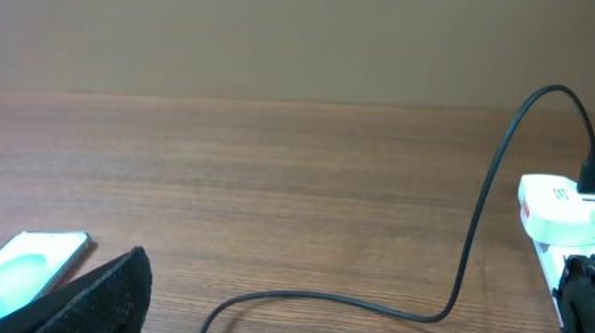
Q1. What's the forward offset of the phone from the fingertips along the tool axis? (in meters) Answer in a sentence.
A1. The forward distance from the fingertips along the approach axis to the phone is 0.176 m.

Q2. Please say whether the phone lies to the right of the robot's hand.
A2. no

